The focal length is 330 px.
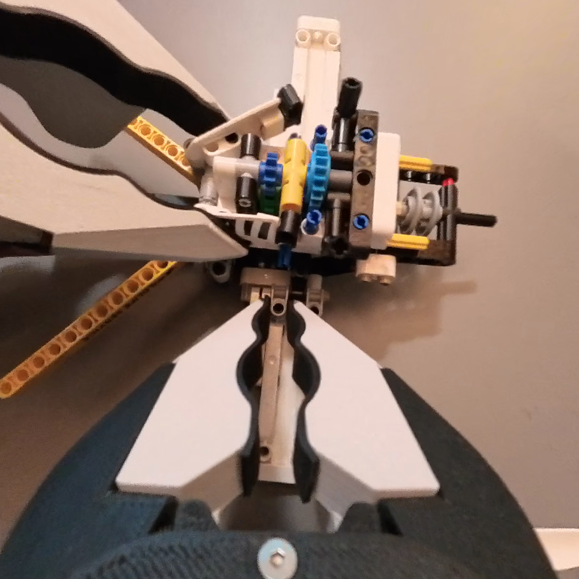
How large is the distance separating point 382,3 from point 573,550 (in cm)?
28.3

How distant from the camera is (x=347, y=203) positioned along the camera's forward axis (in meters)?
0.12

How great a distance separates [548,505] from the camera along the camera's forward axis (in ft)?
0.44

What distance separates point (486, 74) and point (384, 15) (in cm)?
6.4

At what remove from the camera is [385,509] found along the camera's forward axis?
0.06 meters

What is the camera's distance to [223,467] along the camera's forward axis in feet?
0.21

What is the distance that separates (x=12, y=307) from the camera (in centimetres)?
17.9

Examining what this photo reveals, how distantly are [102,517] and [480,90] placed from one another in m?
0.23

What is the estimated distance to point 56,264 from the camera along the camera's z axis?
18.3 centimetres

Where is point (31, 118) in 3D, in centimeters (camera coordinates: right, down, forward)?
(-15.4, -9.9, 20.7)

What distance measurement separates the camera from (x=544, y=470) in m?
0.14

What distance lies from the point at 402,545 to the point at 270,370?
4.12 inches

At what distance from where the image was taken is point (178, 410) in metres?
0.08

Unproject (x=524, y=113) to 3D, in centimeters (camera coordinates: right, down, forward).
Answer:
(11.7, -8.5, 18.3)

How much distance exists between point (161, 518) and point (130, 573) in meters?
0.01

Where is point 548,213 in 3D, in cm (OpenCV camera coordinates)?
(12.3, -3.4, 16.9)

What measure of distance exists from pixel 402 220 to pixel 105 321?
0.14 m

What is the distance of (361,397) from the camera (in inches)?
3.21
